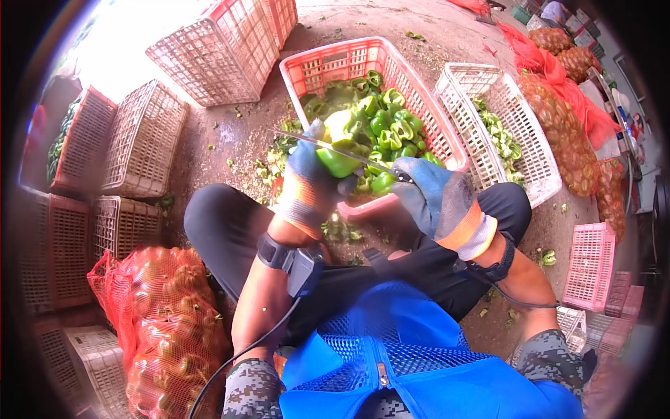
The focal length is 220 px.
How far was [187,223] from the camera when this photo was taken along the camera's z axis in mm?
276

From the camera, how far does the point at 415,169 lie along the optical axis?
0.23 metres

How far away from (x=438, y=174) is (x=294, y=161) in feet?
0.55

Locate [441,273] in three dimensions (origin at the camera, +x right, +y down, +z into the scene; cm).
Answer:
(19.5, 9.7, 38.3)

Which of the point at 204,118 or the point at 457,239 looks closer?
the point at 457,239

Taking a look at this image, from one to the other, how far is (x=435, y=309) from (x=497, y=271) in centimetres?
17.4

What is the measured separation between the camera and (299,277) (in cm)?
24.3

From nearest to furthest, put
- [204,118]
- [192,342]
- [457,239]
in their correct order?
[457,239], [192,342], [204,118]

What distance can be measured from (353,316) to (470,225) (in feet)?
0.84

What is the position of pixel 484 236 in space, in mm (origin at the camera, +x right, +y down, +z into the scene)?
(177, 16, 225)

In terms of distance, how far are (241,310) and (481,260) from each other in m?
0.35

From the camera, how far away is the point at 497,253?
231 mm

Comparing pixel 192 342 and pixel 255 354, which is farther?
pixel 192 342

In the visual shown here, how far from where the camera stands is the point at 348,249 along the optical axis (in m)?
0.73

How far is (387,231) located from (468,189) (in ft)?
1.69

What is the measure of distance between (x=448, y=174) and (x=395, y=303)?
0.25 metres

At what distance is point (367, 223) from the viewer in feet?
2.41

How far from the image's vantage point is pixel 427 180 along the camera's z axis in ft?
0.72

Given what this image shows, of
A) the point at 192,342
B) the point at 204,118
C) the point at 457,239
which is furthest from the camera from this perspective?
the point at 204,118

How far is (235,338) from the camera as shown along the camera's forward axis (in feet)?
0.92

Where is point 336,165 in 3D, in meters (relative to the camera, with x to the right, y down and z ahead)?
(-0.007, -0.067, 0.243)

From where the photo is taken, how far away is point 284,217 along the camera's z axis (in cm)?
23.9
